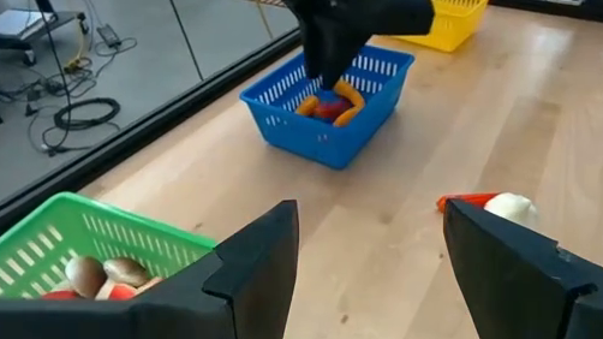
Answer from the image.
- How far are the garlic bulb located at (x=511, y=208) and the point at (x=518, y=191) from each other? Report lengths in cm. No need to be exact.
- About 6 cm.
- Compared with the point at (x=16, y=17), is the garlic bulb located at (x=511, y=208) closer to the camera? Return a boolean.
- True
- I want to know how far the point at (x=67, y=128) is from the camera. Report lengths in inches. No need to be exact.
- About 78 in.
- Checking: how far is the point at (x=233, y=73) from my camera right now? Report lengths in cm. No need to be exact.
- About 47 cm.
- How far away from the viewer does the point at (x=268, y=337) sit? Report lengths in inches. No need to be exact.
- About 3 in.
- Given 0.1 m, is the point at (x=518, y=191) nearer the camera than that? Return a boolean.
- False
